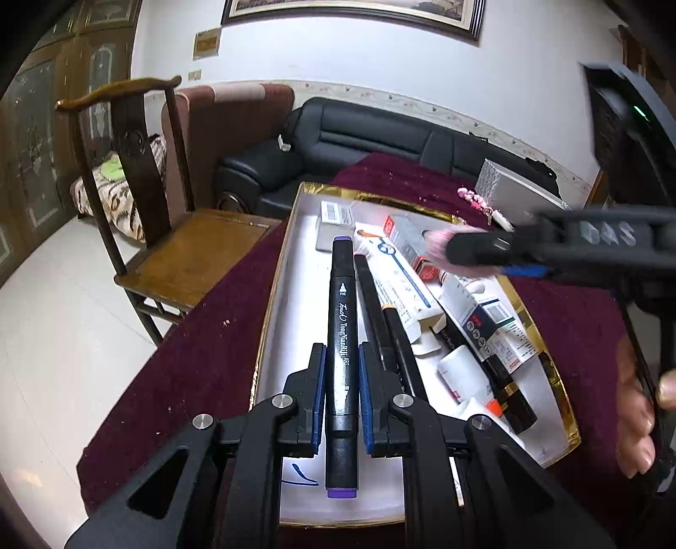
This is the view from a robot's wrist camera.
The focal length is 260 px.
### Could you estimate how far the black sofa near (x=380, y=139) is from the camera? In mm, please. Leave out the unit.
1287

### Distance of the gold-rimmed tray near (x=301, y=295) from the lens? In mm, please. Leave out the unit.
207

### Camera-wise, the black marker near (x=341, y=334) or the grey box near (x=507, y=190), which is closer?
black marker

### Depth reading at the wooden chair near (x=169, y=236)? In mm, please. Leave out the unit.
669

### Estimate the camera's range to the pink bear near (x=440, y=238). In mm, please. Leave out the unit.
141

